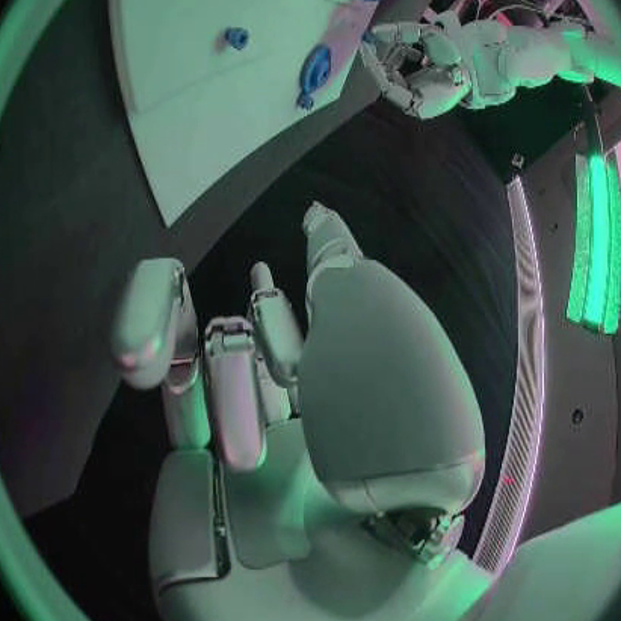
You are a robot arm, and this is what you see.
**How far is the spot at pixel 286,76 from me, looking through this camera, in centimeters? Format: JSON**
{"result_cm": 18.2}

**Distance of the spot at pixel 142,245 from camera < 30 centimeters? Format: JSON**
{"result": true}

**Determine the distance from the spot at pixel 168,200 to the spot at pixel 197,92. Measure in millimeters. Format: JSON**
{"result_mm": 88}

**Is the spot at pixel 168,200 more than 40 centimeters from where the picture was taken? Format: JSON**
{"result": false}

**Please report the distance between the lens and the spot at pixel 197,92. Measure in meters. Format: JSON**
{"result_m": 0.112}

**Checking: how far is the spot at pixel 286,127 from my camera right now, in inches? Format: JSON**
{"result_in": 10.5}

